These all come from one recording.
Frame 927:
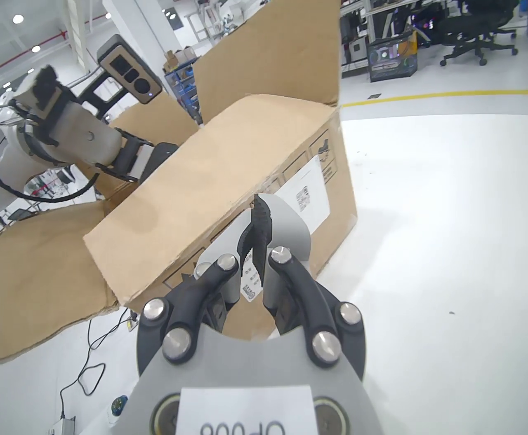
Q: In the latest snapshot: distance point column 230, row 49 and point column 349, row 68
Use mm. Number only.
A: 3457
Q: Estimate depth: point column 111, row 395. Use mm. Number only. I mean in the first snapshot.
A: 839
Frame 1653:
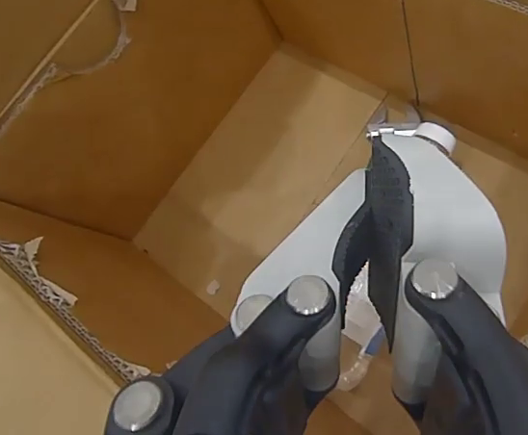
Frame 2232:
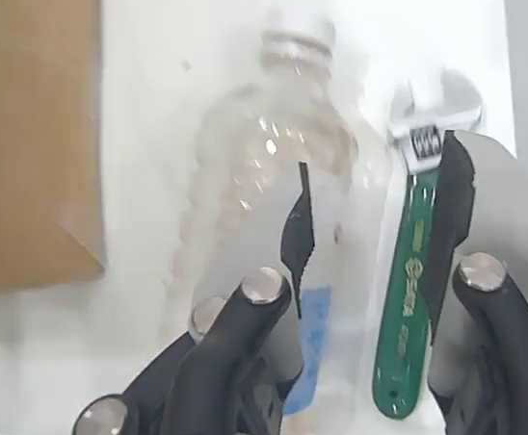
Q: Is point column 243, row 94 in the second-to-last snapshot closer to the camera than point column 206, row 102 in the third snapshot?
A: No
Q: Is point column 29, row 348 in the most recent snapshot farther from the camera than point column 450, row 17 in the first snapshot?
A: No
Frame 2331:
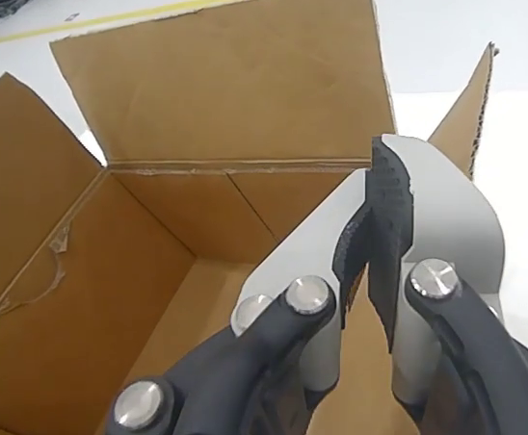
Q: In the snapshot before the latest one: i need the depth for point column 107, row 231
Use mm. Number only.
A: 283
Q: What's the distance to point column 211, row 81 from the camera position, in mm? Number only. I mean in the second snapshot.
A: 385
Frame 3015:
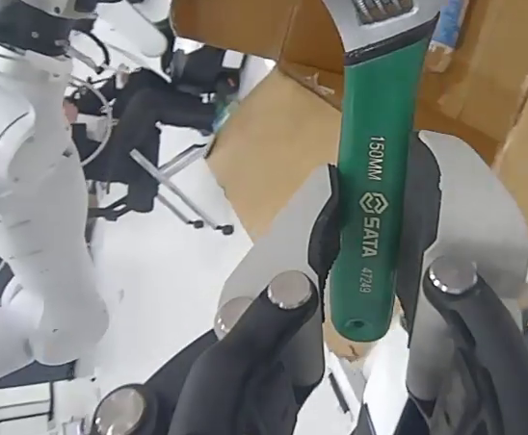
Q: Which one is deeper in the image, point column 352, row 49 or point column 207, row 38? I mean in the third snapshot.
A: point column 207, row 38
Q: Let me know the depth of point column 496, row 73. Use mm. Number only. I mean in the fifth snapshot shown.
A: 402
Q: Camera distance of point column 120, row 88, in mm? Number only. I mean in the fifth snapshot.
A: 2324
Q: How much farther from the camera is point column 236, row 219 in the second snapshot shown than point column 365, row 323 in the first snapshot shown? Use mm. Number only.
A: 200
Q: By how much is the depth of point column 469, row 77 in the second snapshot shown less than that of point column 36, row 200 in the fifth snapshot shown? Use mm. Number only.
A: 254
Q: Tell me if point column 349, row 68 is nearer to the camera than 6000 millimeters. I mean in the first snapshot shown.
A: Yes
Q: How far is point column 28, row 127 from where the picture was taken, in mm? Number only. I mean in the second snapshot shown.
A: 296
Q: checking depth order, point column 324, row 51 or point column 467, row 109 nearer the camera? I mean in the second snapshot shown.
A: point column 467, row 109
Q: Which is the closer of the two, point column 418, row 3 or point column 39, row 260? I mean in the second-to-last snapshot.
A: point column 39, row 260
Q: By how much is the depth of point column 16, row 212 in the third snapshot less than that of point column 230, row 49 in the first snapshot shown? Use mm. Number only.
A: 43
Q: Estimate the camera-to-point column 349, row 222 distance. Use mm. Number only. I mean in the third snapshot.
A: 216
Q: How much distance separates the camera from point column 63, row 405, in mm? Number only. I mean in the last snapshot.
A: 6434
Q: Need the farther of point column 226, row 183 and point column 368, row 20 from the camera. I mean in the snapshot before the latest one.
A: point column 226, row 183
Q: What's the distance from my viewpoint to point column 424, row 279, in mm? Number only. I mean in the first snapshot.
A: 191
